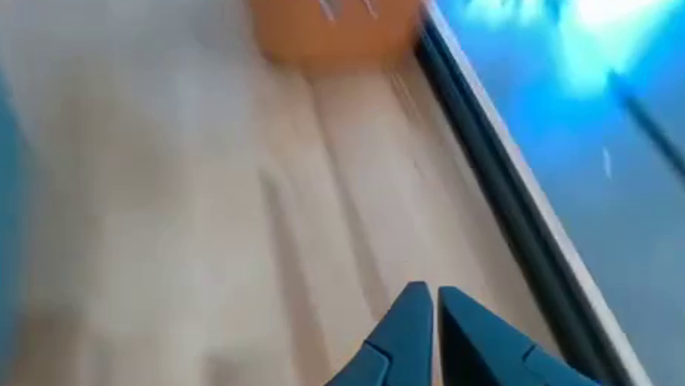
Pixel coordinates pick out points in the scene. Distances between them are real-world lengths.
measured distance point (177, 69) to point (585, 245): 129 cm
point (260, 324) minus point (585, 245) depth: -107 cm
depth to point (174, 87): 36 cm
